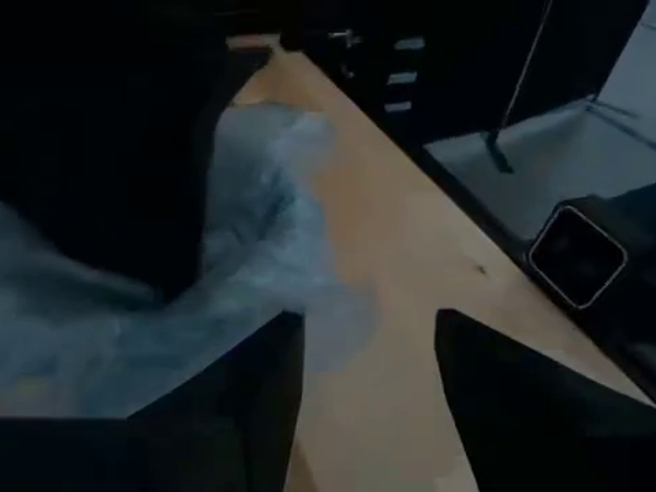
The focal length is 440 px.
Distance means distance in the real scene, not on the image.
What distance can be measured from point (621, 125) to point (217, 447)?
262.6cm

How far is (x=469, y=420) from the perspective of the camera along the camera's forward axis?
8.6 centimetres

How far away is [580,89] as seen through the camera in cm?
212.7

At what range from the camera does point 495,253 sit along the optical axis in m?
0.272

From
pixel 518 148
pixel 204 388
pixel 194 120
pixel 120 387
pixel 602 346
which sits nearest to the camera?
pixel 204 388

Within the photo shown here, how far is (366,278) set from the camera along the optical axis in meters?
0.247

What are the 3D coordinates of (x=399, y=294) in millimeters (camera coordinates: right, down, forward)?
(39, 26, 241)

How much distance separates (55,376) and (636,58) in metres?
3.532

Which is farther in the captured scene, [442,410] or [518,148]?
[518,148]

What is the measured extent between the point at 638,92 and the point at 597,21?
2.619ft

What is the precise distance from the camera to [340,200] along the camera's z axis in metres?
0.297

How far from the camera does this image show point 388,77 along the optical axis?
60.6 cm

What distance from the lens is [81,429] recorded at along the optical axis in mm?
34

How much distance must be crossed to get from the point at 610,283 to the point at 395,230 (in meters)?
0.119

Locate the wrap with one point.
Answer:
(92,315)

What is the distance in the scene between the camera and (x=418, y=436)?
0.184m

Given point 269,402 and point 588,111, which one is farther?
point 588,111

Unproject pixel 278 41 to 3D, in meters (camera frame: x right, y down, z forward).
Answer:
(-0.056, -0.229, 0.496)
